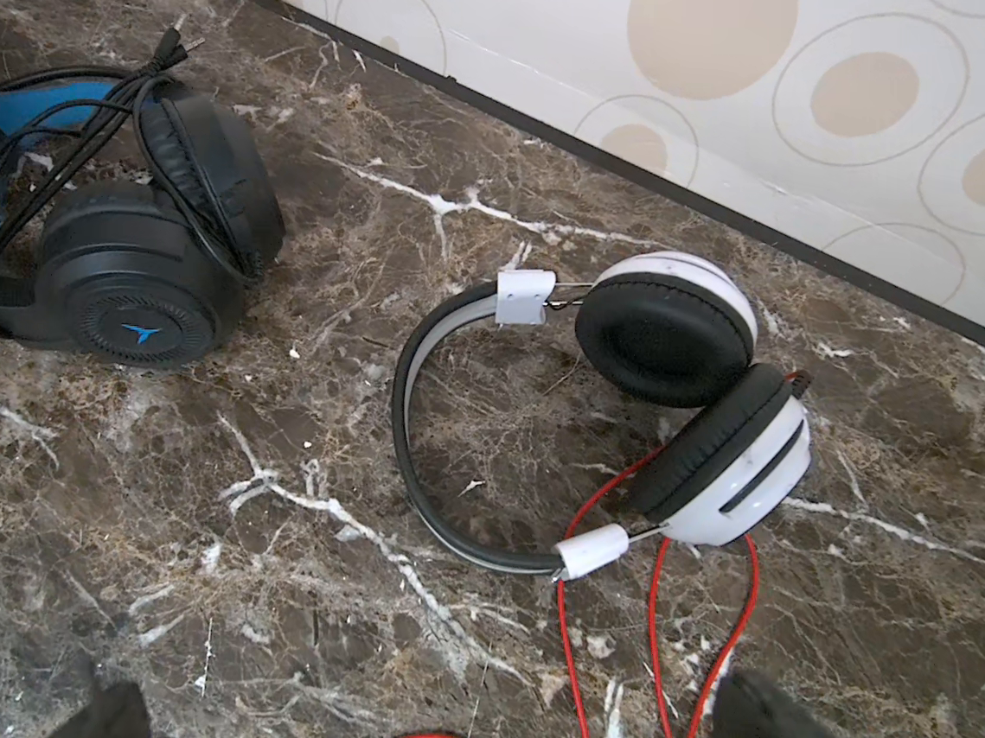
How far ahead of the fingertips is the black headset @ (136, 285), measured along the gripper's pointing direction? Use inches. A rough figure will do. Format: JSON
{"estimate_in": 8}
do i go right to grab the black headset @ (136, 285)? Format: JSON
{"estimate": false}
Left or right: where is the white headset @ (730, 463) relative to the jaws? Format: JSON
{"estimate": "right"}
